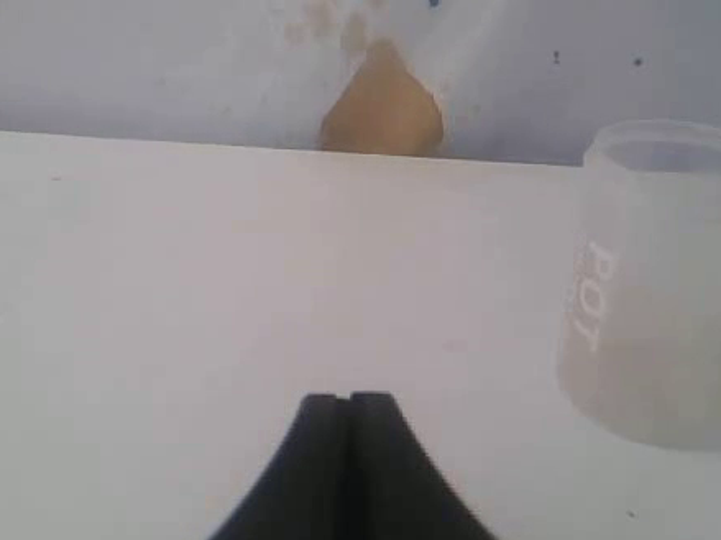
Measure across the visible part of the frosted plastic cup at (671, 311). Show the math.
True span ≈ 15.6 cm
Endpoints: (645, 442), (708, 127)
Span in pixels = √((708 − 645)² + (442 − 127)²) = 321 px
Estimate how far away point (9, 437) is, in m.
0.372
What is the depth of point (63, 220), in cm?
54.7
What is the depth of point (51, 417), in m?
0.383
